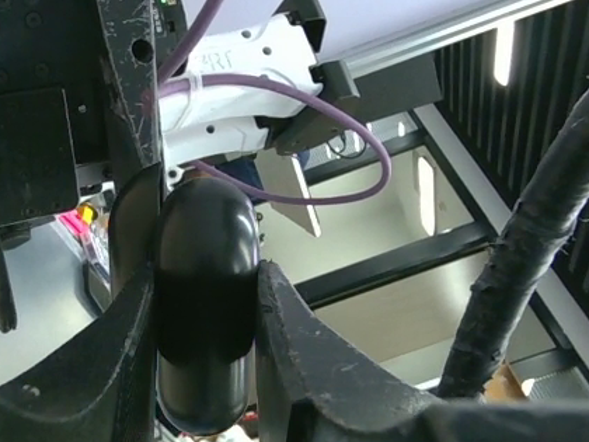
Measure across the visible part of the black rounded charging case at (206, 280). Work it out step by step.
Actual span ≈ 6.1 cm
Opposite edges: (201, 434), (210, 177)
Span in the image = sqrt((210 - 201)^2 + (434 - 177)^2) = 257 px
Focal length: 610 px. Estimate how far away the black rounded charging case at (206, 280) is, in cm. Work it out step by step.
Depth = focal length * actual span / span in the image = 610 * 6.1 / 257 = 14.5 cm
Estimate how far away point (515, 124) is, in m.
3.705
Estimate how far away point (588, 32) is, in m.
2.833
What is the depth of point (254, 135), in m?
0.489
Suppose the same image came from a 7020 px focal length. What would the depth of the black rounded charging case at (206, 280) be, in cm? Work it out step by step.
Depth = focal length * actual span / span in the image = 7020 * 6.1 / 257 = 166.6 cm
